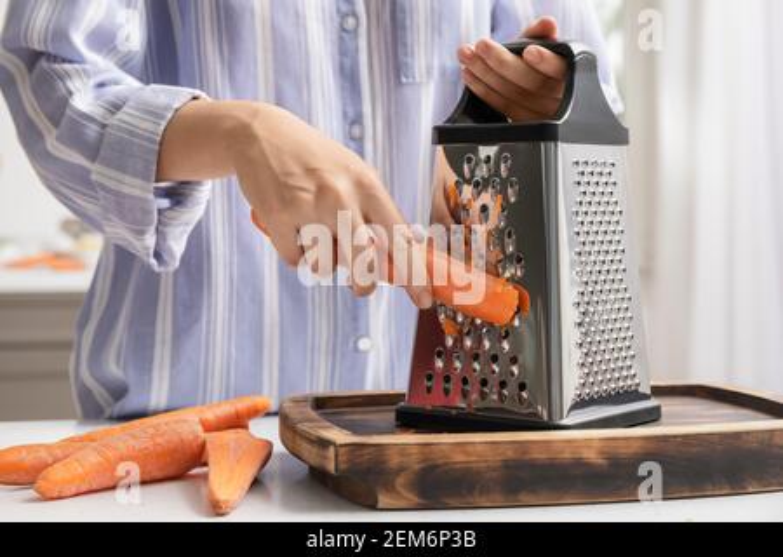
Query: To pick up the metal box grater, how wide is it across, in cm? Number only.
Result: 13.1
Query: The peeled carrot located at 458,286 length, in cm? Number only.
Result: 16.6
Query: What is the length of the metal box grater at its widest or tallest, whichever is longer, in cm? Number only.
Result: 22.8
